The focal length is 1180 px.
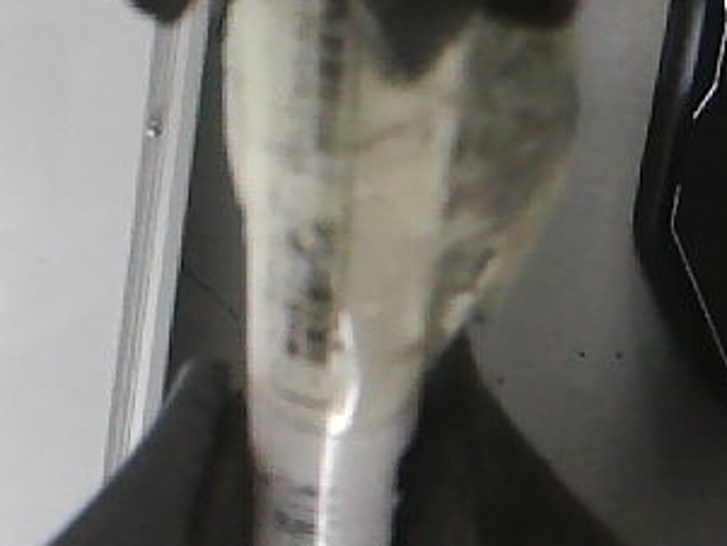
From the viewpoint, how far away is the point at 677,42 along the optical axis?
3.016ft

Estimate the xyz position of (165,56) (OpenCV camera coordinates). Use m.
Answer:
(-0.057, -0.062, 0.333)

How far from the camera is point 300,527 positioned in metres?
0.107

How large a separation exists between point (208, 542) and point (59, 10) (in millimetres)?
242

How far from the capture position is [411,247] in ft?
0.300

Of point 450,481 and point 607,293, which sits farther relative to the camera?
point 607,293

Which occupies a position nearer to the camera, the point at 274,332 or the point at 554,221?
the point at 274,332

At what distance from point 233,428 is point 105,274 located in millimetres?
236

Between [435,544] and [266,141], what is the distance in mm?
38

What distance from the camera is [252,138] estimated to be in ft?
0.283

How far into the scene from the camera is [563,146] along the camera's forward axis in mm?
97

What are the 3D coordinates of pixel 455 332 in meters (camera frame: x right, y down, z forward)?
(0.008, 0.005, 0.107)

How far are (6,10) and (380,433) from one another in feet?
0.739

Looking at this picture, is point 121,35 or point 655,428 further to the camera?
point 655,428

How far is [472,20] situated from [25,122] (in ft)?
0.808

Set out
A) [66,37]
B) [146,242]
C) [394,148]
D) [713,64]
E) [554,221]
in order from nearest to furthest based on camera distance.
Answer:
[394,148] < [66,37] < [146,242] < [713,64] < [554,221]

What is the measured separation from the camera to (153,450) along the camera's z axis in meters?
0.102

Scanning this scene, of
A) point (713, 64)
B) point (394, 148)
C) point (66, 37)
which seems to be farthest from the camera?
point (713, 64)

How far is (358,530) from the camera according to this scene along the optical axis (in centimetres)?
10.7

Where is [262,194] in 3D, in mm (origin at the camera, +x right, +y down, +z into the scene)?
(-8, -6, 89)

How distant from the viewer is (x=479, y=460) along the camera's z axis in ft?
0.318

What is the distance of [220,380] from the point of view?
0.380ft

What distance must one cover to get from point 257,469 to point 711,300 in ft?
2.646
